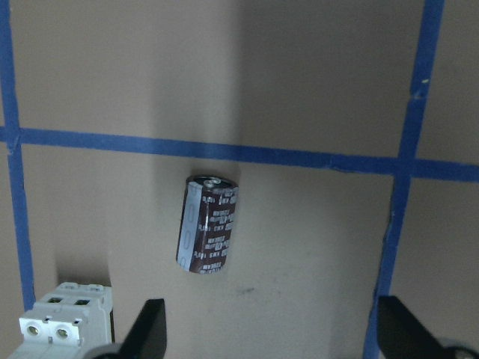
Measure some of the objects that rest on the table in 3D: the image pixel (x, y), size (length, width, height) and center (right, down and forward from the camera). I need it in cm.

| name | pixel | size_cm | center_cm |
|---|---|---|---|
| black cylindrical capacitor | [210, 201] | [5.1, 2.8, 3.0] | [-1.8, 2.4, 20.2] |

